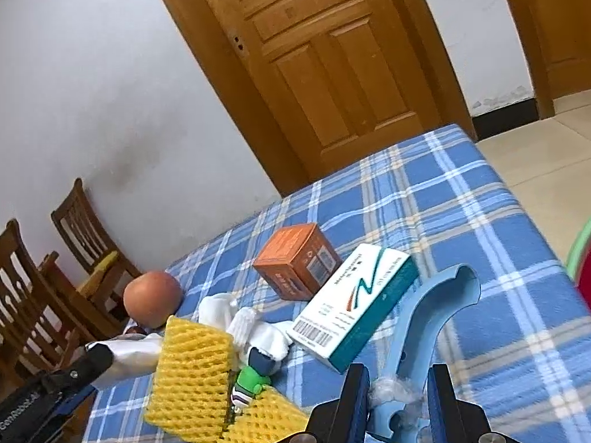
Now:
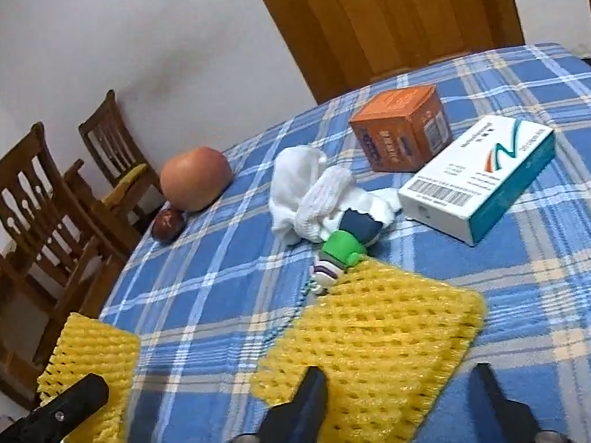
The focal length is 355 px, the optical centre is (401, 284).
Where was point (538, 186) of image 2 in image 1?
[398, 310]
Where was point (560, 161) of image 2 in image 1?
[422, 281]
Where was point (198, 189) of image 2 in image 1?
[154, 313]
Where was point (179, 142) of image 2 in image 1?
[146, 228]
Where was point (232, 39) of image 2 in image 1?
[186, 124]
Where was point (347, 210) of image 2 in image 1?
[253, 348]
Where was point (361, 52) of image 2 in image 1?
[309, 126]
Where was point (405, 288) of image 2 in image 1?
[283, 419]
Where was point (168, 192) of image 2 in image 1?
[130, 313]
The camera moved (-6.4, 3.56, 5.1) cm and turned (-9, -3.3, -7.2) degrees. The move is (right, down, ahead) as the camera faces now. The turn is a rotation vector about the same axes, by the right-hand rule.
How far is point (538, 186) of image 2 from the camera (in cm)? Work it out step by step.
Same point in image 1: (398, 310)
Lens distortion: too large to triangulate
Estimated depth ≈ 17.8 cm
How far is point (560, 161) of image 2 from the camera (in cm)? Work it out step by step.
Same point in image 1: (422, 281)
Lens distortion: too large to triangulate
Estimated depth ≈ 18.4 cm
